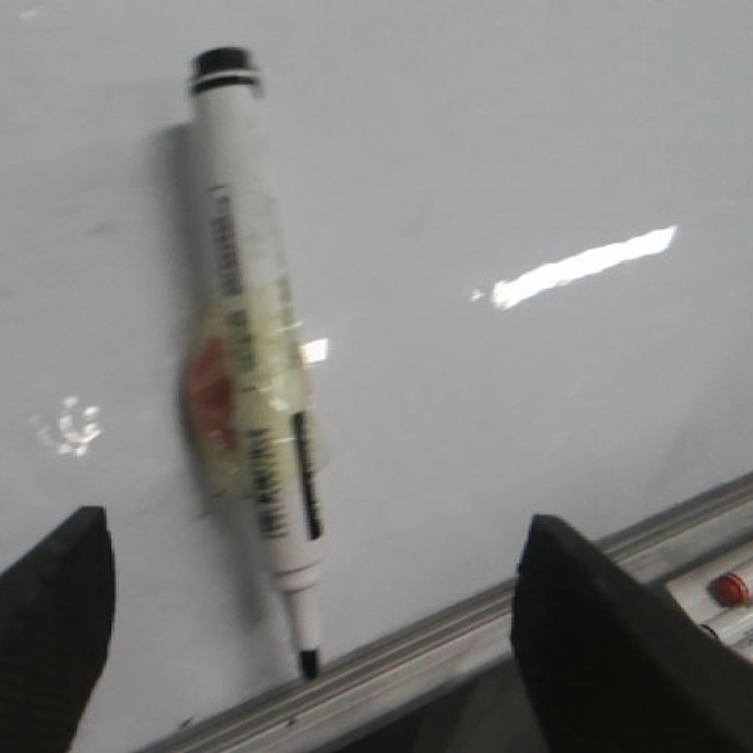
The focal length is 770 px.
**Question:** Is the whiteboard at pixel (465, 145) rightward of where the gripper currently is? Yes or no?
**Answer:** yes

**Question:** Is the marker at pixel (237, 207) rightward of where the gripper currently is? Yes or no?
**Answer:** no

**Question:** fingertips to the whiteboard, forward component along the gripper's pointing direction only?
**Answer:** about 5 inches

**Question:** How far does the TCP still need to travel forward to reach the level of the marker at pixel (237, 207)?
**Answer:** about 3 inches

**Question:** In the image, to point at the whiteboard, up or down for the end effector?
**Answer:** up

